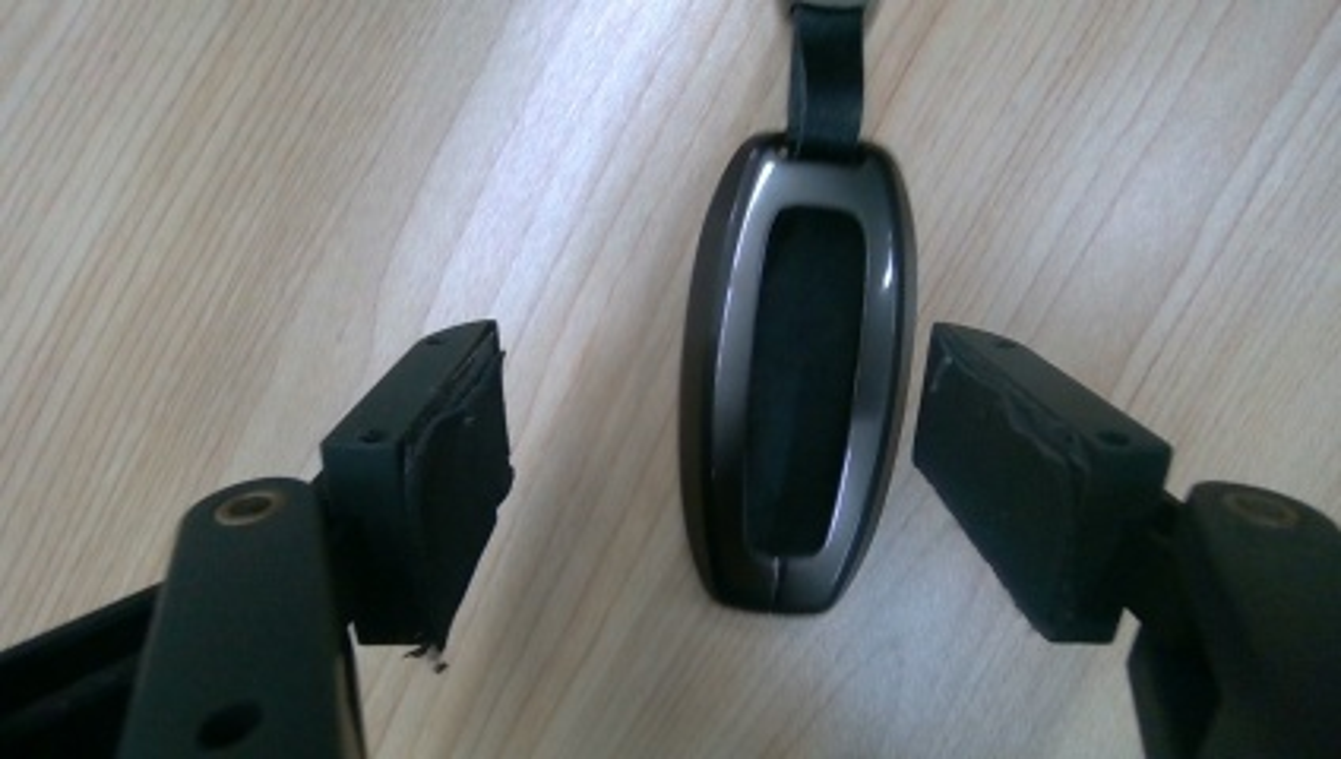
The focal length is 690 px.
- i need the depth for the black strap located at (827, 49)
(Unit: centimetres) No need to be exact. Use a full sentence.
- The range from the camera to the black strap located at (827, 49) is 13 centimetres.
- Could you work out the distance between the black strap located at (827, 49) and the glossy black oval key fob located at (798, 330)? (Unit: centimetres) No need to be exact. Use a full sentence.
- The distance from the black strap located at (827, 49) to the glossy black oval key fob located at (798, 330) is 6 centimetres.
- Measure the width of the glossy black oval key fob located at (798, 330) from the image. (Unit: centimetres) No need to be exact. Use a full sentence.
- The estimated width of the glossy black oval key fob located at (798, 330) is 4 centimetres.
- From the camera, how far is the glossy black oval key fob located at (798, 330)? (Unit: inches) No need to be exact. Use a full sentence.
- The glossy black oval key fob located at (798, 330) has a depth from the camera of 5 inches.
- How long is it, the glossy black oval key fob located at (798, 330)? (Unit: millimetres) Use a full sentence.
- Along its longest axis, the glossy black oval key fob located at (798, 330) measures 84 millimetres.
